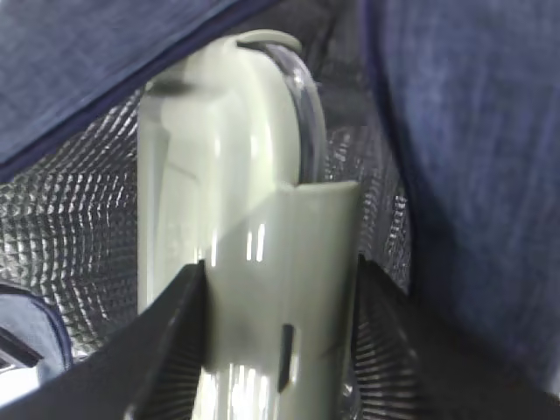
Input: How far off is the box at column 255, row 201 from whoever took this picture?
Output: 9.5cm
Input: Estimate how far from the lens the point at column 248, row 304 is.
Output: 9.8cm
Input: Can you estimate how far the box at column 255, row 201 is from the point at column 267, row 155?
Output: 1.1cm
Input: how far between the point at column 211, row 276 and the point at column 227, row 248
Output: 1.0cm
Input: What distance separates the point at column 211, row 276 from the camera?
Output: 10.4cm
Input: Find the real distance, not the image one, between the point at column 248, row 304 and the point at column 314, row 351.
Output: 1.9cm
